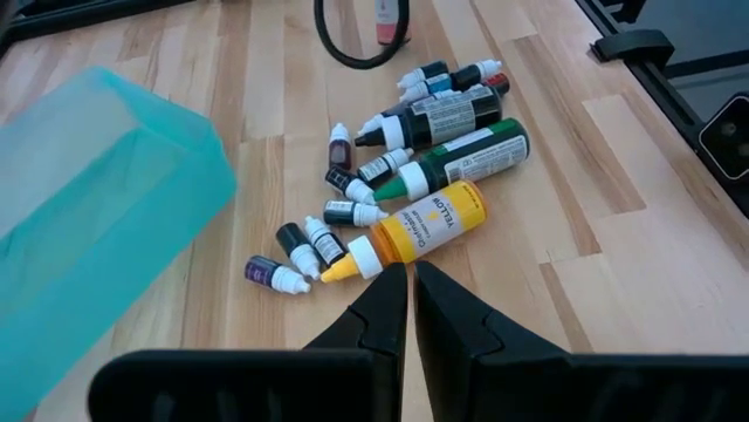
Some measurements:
> How far ahead along the tool axis is the green bottle at (472, 157) from the TCP?
17.4 cm
> Estimate the distance between the fingertips and the yellow bottle at (406, 235).
13.7 cm
> how far sideways is the green bottle at (472, 157) from the tool tip
5.8 cm to the right
